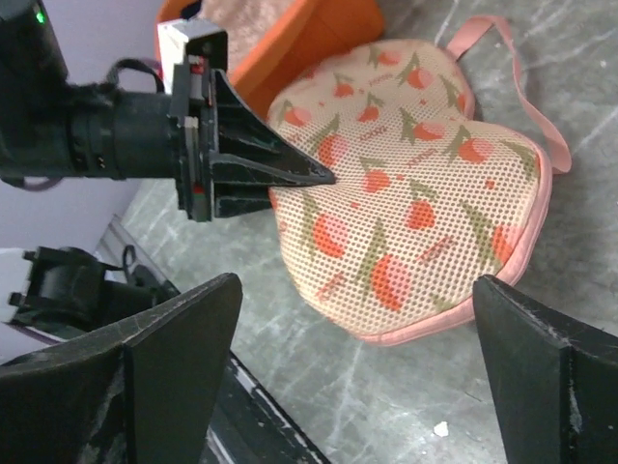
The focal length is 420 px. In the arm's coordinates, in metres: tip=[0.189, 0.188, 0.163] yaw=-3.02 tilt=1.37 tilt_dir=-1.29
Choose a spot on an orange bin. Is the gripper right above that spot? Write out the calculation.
Orange bin: at (323, 26)
Spot straight below the gripper: (515, 347)
Gap right in the image ≈ -0.111 m
Gap up in the image ≈ 0.296 m
Image right, in the arm's axes = (cos(yaw), sin(yaw)) = (cos(-3.02), sin(-3.02)) = (-0.993, -0.121)
Image up, in the arm's axes = (-sin(yaw), cos(yaw)) = (0.121, -0.993)
Move = gap right · image right + gap up · image up = -0.111 · (-0.993, -0.121) + 0.296 · (0.121, -0.993) = (0.146, -0.280) m
New position = tip + move = (0.189, 0.188) + (0.146, -0.280) = (0.335, -0.092) m
Distance to move = √(0.146² + (-0.280)²) = 0.316 m
Lined up (within 0.02 m)? 0.316 ≥ 0.02, so no
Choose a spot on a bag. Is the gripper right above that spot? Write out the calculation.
Bag: at (426, 219)
Spot straight below the gripper: (515, 347)
Gap right in the image ≈ -0.013 m
Gap up in the image ≈ 0.060 m
Image right, in the arm's axes = (cos(yaw), sin(yaw)) = (cos(-3.02), sin(-3.02)) = (-0.993, -0.121)
Image up, in the arm's axes = (-sin(yaw), cos(yaw)) = (0.121, -0.993)
Move = gap right · image right + gap up · image up = -0.013 · (-0.993, -0.121) + 0.060 · (0.121, -0.993) = (0.020, -0.058) m
New position = tip + move = (0.189, 0.188) + (0.020, -0.058) = (0.209, 0.130) m
Distance to move = √(0.020² + (-0.058)²) = 0.061 m
Lined up (within 0.02 m)? 0.061 ≥ 0.02, so no
